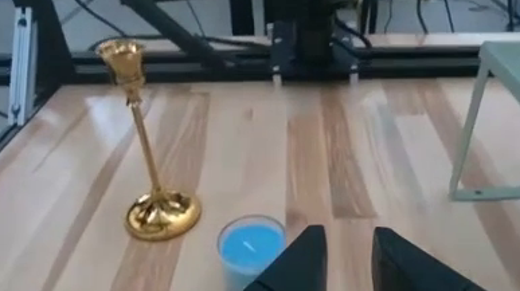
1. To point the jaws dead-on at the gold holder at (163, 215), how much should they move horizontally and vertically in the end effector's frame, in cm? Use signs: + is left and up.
[13.9, -11.3]
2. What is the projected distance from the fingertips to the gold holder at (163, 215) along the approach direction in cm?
24.5
